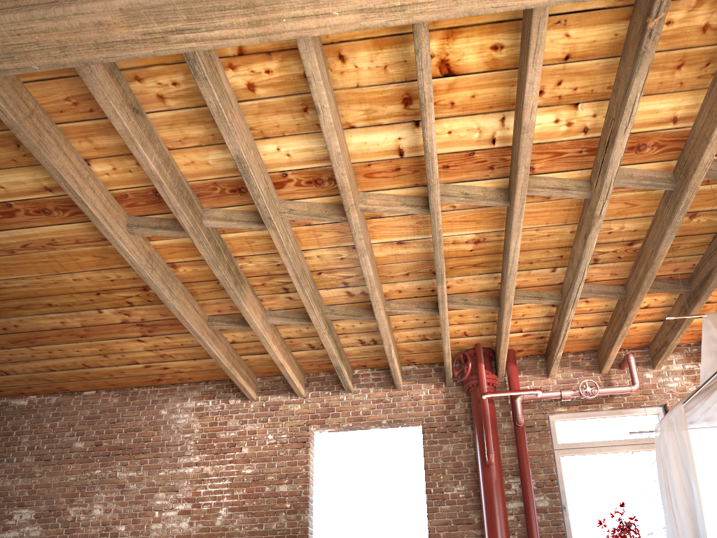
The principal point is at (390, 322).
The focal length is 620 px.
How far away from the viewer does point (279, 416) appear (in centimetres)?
727

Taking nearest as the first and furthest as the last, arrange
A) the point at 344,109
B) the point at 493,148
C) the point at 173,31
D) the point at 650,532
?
the point at 173,31 < the point at 344,109 < the point at 493,148 < the point at 650,532

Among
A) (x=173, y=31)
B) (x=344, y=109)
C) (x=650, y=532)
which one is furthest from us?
(x=650, y=532)

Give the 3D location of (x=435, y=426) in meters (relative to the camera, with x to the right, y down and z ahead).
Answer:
(0.53, 1.18, 6.99)

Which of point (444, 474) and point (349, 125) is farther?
point (444, 474)

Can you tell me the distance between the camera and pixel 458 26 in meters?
3.34

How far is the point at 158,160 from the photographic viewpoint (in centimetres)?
392

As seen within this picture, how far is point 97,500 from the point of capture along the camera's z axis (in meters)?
7.10

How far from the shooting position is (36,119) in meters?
3.66

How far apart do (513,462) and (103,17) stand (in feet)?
18.4

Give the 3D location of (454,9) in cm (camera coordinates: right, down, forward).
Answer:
(28, -136, 269)

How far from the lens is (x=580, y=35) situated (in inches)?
134

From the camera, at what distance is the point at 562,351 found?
645 centimetres

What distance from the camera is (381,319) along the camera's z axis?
5695 millimetres

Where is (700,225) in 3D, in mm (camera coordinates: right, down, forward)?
(2532, -792, 5031)

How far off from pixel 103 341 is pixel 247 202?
2.95 m

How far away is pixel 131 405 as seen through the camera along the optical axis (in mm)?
7545

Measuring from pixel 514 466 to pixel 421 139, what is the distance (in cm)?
400

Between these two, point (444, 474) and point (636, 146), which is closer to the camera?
point (636, 146)

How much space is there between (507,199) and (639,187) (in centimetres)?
93

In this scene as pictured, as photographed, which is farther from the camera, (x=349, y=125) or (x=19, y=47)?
(x=349, y=125)

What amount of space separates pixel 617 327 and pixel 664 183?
2.13 m

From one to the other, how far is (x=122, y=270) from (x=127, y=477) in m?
3.01
